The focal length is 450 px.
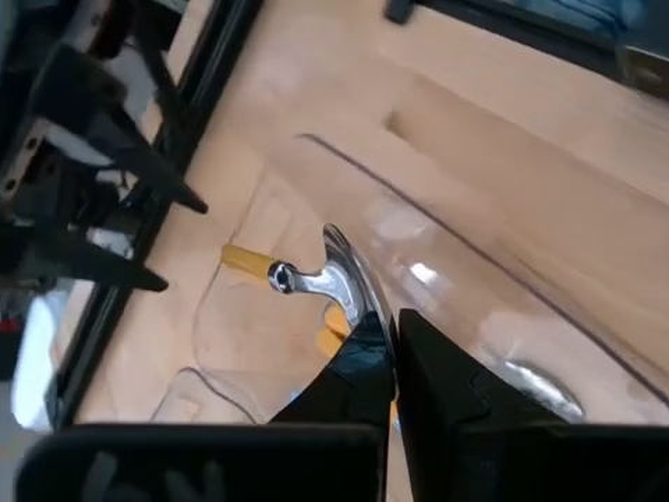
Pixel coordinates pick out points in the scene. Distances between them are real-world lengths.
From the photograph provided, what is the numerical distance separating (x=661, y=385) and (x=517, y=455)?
0.756 feet

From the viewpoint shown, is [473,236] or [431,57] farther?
[431,57]

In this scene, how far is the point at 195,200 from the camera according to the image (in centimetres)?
21.4

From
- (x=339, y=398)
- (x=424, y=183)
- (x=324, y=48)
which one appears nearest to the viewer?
(x=339, y=398)

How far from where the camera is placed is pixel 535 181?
0.275 meters

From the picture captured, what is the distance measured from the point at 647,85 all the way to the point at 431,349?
0.683 ft

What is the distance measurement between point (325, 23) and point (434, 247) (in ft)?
0.847

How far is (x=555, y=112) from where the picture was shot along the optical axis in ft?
0.893

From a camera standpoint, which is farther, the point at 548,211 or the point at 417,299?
the point at 417,299

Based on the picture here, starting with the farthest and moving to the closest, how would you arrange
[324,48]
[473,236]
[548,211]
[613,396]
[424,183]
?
[324,48], [424,183], [473,236], [548,211], [613,396]

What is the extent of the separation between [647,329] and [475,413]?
0.719ft

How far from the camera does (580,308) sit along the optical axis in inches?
9.76

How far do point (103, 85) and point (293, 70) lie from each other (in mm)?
287

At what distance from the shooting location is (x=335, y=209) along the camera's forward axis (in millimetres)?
391

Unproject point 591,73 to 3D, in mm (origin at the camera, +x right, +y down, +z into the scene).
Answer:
(152, -105, 260)

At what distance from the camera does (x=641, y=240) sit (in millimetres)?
232

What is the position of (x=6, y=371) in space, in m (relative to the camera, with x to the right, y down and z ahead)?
(-2.432, 0.895, 3.393)

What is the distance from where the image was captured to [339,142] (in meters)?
0.398

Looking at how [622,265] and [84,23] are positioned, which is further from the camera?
[622,265]

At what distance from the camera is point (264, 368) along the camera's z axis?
425mm

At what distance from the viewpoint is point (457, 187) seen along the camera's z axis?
0.312 meters

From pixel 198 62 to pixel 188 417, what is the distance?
1.361 ft

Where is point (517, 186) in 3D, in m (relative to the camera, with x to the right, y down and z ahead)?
(0.117, -0.041, 0.283)
